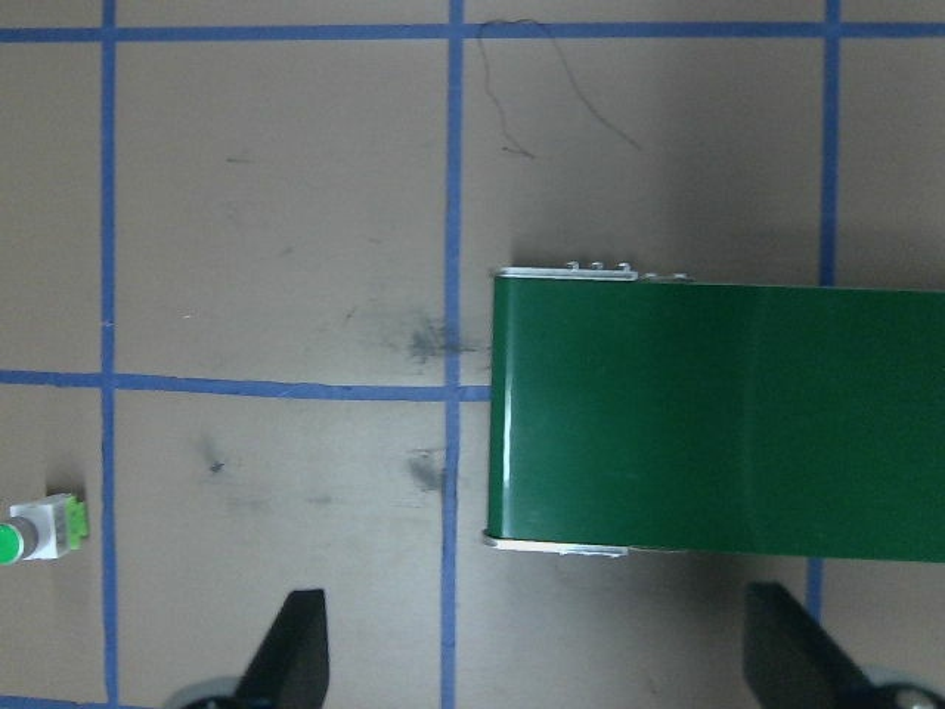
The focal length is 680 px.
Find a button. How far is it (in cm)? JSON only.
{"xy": [33, 531], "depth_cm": 43.2}
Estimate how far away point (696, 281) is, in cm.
42.3
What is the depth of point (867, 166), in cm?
41.2
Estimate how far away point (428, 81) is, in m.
0.430
